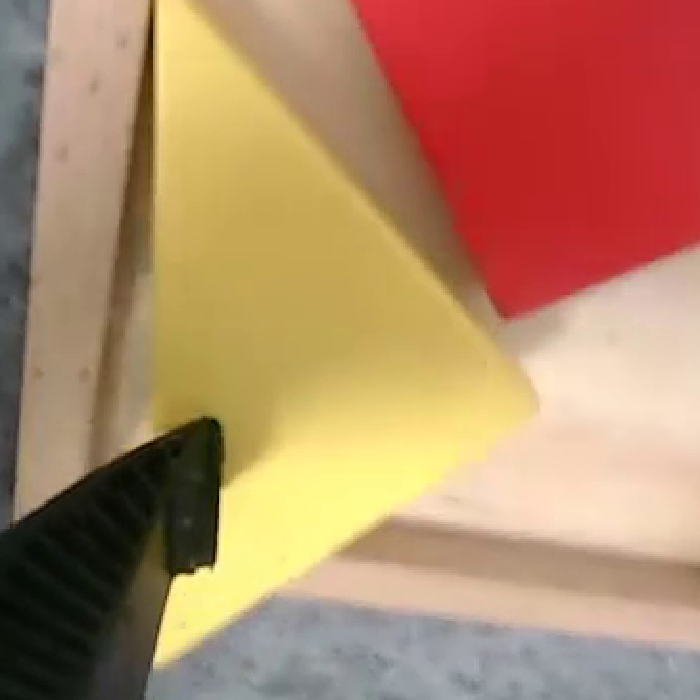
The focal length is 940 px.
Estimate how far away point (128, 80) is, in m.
0.10
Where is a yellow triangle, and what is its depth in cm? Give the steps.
Pixel: (306, 331)
Endpoints: (155, 318), (471, 318)
Size in pixels = 471 - 155 = 316 px
Physical size: about 3.9 cm
Depth = focal length * physical size / size in pixels = 940 * 3.9 / 316 = 11.6 cm
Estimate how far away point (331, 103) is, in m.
0.11
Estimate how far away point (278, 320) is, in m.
0.12
